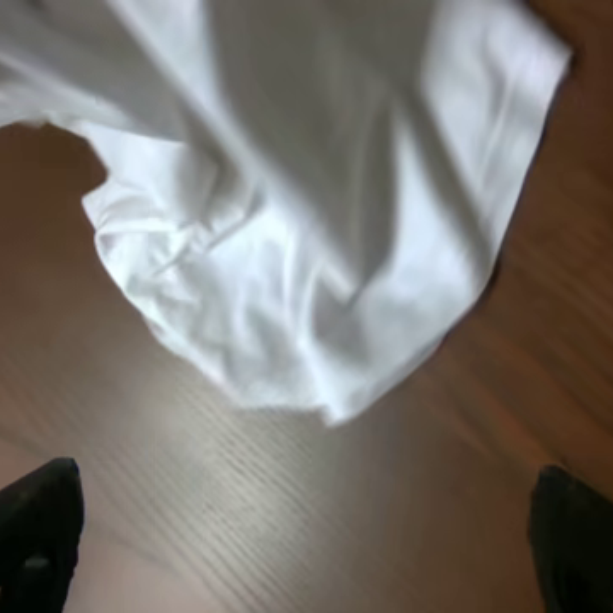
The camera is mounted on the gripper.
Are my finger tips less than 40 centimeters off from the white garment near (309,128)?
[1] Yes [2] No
1
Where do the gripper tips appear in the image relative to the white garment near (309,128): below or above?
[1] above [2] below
2
